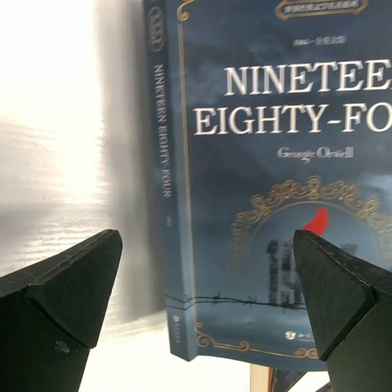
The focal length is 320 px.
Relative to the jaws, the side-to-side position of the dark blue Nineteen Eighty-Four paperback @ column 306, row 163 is 4.9 cm right.
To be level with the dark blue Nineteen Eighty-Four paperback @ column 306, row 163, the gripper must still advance 3.0 cm.
